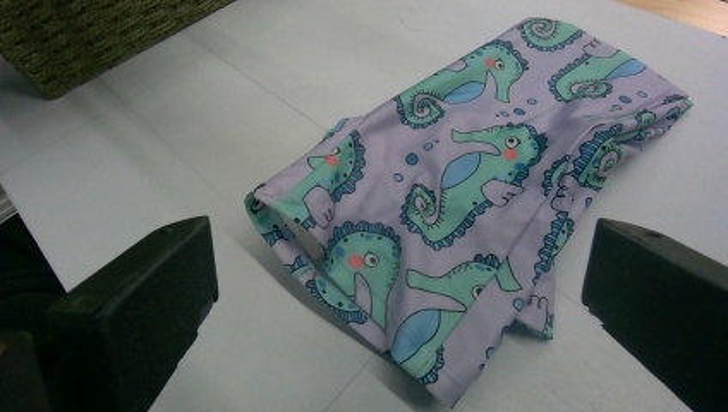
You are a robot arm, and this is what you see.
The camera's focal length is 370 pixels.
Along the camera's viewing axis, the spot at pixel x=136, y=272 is 64 mm out.
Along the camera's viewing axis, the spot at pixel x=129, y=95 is 326 mm out.
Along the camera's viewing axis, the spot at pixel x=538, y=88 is 282 mm out.
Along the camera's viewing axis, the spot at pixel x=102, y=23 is 323 mm out.
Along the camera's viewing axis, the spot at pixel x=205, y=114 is 309 mm out.
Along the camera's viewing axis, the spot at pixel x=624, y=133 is 228 mm out.
